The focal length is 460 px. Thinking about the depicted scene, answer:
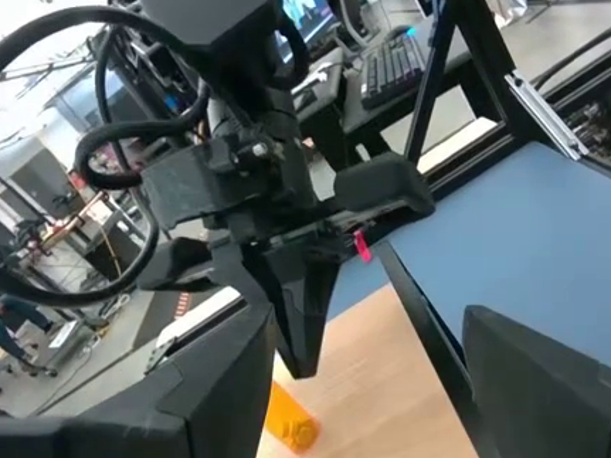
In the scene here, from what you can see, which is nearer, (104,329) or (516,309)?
(516,309)

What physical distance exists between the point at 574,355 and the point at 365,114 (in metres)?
1.03

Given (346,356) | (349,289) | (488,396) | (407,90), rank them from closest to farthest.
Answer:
1. (488,396)
2. (346,356)
3. (349,289)
4. (407,90)

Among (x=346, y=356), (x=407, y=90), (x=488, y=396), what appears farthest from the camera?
(x=407, y=90)

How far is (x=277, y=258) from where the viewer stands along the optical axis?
0.817 feet

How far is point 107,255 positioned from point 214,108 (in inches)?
180.37

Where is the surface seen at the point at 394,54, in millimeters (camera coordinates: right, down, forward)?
(236, -457, 1205)

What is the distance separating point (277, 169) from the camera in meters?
0.25

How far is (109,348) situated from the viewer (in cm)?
369.1

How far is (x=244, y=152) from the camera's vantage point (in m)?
0.22

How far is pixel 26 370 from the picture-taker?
4156 mm

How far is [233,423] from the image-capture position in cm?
7.4

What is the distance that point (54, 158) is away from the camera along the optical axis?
4.68 m

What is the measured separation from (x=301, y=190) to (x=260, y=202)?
0.082 ft

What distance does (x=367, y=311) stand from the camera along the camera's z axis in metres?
0.33

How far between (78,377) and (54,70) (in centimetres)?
301.6

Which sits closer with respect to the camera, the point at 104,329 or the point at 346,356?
the point at 346,356

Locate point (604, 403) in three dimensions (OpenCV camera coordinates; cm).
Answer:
(4.0, 2.4, 5.9)

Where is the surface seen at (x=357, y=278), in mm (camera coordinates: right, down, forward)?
(76, 71, 653)

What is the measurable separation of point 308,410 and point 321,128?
0.87 metres

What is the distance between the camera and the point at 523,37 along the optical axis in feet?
11.16

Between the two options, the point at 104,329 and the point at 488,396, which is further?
the point at 104,329

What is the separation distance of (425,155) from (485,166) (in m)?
0.14
